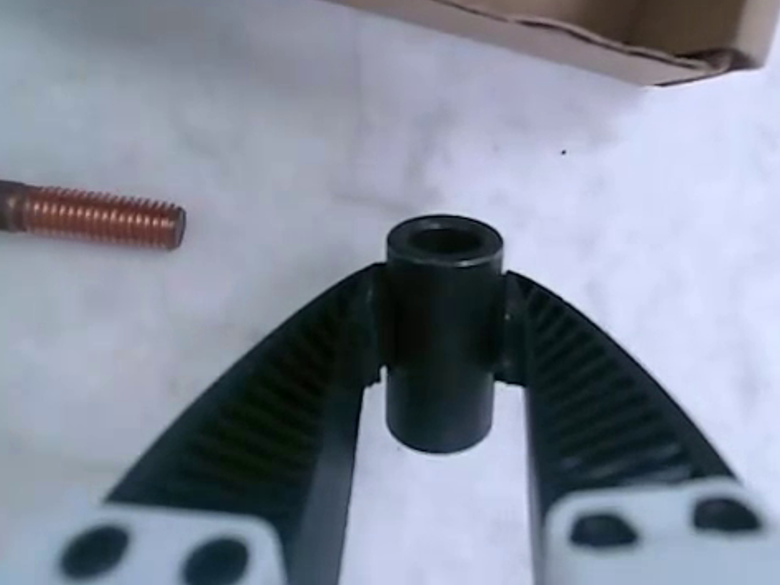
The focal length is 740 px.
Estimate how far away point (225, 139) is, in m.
0.151
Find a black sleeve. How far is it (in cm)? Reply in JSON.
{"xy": [442, 340], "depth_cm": 12.3}
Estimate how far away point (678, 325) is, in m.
0.156
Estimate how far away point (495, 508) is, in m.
0.156
